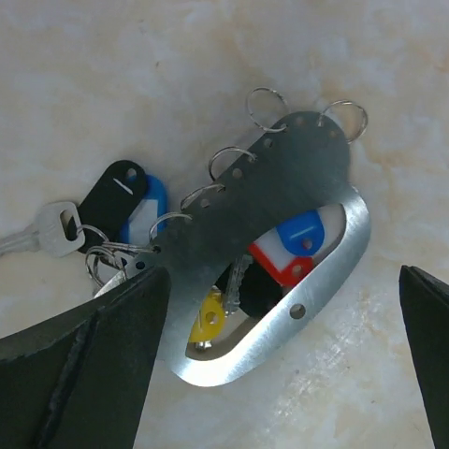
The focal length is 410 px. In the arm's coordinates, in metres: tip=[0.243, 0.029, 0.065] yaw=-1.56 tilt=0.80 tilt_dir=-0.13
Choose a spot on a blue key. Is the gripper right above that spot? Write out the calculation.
Blue key: pixel (300, 231)
Spot straight below the gripper: (268, 256)
Offset right in the image ≈ 0.015 m
Offset up in the image ≈ 0.013 m
Image right, in the arm's axes = (cos(yaw), sin(yaw)) = (cos(-1.56), sin(-1.56)) = (0.011, -1.000)
Image up, in the arm's axes = (-sin(yaw), cos(yaw)) = (1.000, 0.011)
Move = offset right × image right + offset up × image up = 0.015 × (0.011, -1.000) + 0.013 × (1.000, 0.011) = (0.013, -0.015) m
Target = tip + move = (0.243, 0.029) + (0.013, -0.015) = (0.256, 0.014) m
Length of the move = √(0.013² + (-0.015)²) = 0.01985 m
Lined up (within 0.02 m)? 0.01985 < 0.02, so yes
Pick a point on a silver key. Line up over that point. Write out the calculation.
Silver key: pixel (44, 236)
Spot straight below the gripper: (268, 256)
Offset right in the image ≈ -0.105 m
Offset up in the image ≈ 0.011 m
Image right, in the arm's axes = (cos(yaw), sin(yaw)) = (cos(-1.56), sin(-1.56)) = (0.011, -1.000)
Image up, in the arm's axes = (-sin(yaw), cos(yaw)) = (1.000, 0.011)
Move = offset right × image right + offset up × image up = -0.105 × (0.011, -1.000) + 0.011 × (1.000, 0.011) = (0.010, 0.105) m
Target = tip + move = (0.243, 0.029) + (0.010, 0.105) = (0.253, 0.134) m
Length of the move = √(0.010² + 0.105²) = 0.105 m
Lined up before the move (within 0.02 m)? 0.105 ≥ 0.02, so no
